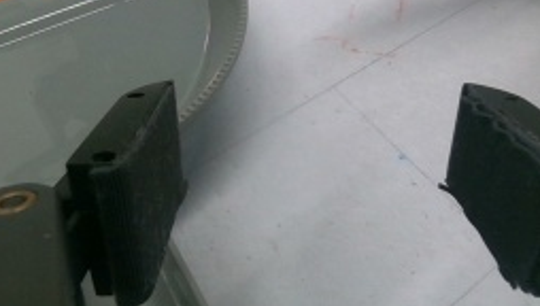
Measure how far point (137, 296) and the dustpan at (20, 86) are from each other. Use cm. Answer in JSON.

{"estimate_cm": 15.0}

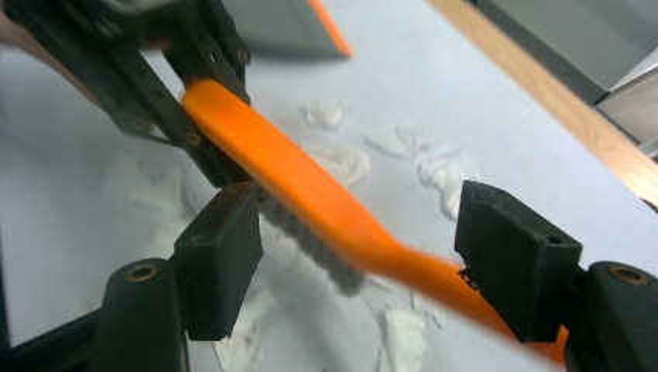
Measure how far the brush at (289, 180) and point (435, 121) are from each other. Use cm. Answer in JSON.

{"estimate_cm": 25.9}

